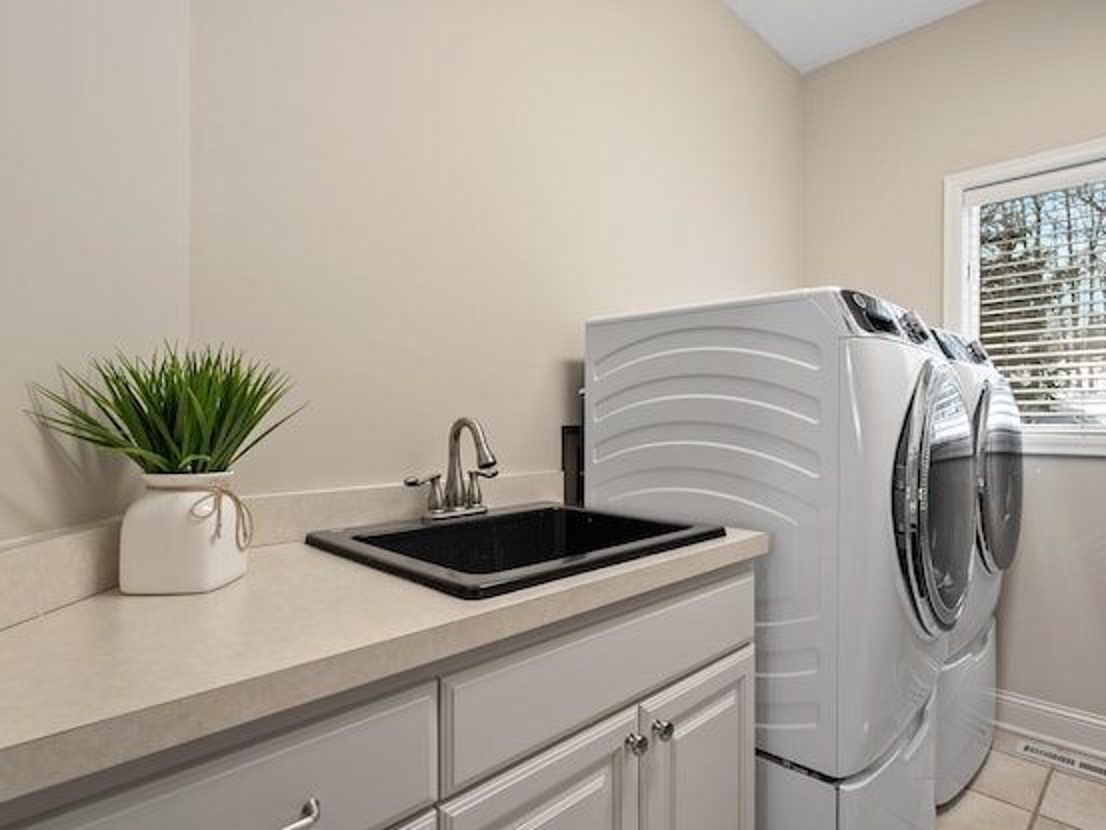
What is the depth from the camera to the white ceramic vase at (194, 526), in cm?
92.2
